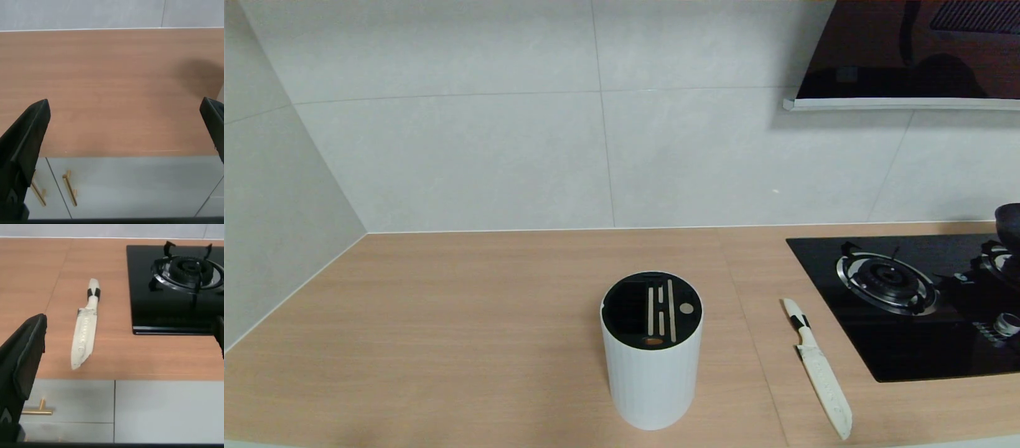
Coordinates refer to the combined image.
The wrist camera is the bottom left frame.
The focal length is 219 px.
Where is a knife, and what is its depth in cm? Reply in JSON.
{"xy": [84, 332], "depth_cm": 41.0}
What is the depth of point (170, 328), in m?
0.431
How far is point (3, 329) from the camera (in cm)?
43.3
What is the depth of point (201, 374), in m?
0.362
